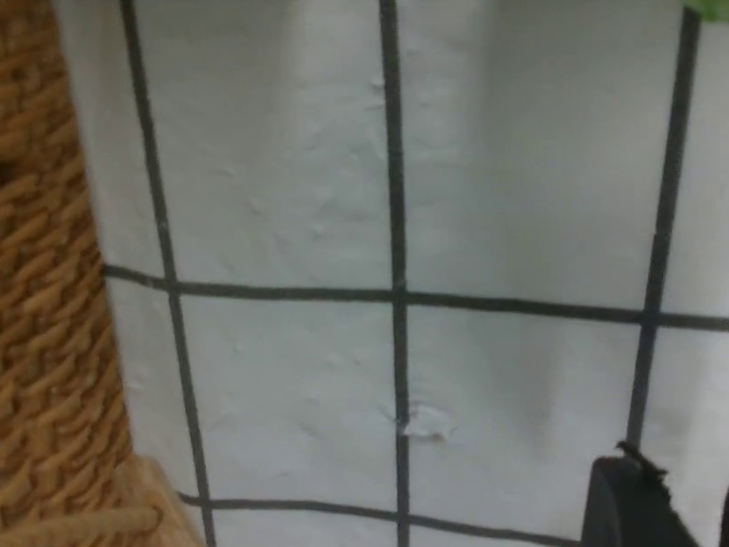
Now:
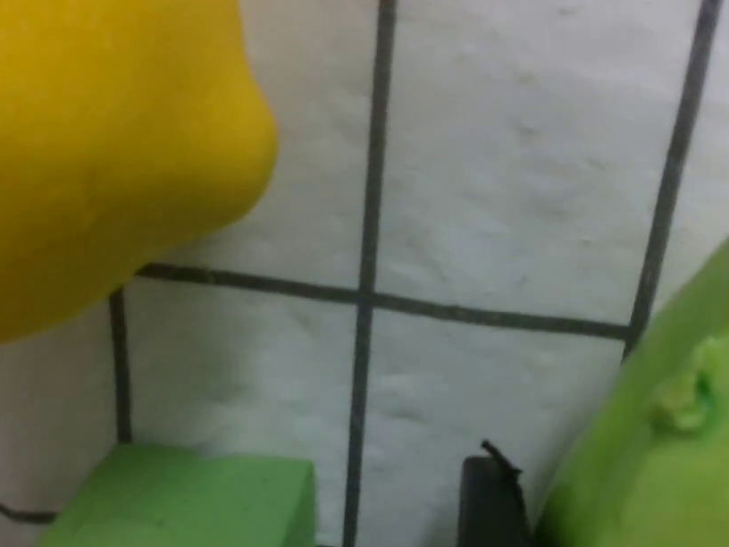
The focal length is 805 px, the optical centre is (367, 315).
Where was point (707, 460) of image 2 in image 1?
out of view
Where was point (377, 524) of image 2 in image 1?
out of view
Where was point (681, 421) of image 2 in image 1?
out of view
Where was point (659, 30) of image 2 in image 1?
out of view
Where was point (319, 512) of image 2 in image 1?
out of view
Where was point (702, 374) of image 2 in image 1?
out of view
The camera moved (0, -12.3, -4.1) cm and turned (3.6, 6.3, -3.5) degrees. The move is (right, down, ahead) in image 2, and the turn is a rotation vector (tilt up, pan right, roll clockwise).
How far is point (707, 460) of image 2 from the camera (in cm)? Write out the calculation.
Match in image 1: out of view, so can't triangulate
Depth by eye ≈ 8.2 cm
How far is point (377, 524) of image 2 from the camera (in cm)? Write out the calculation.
Match in image 1: out of view, so can't triangulate
Depth by eye ≈ 13.3 cm
